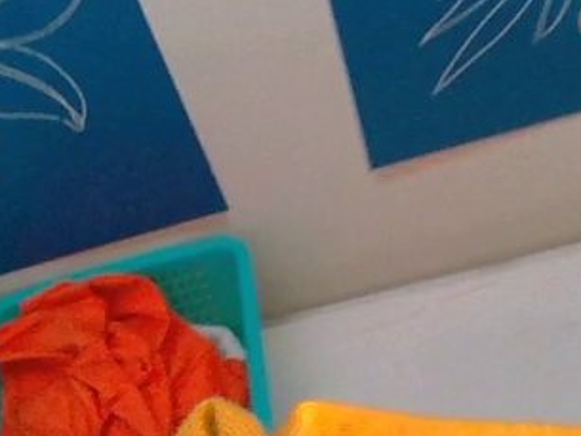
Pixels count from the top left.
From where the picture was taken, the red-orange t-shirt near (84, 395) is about 563 mm away.
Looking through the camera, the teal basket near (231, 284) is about 639 mm away.
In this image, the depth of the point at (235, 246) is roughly 639 mm.
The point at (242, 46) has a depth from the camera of 537 mm.
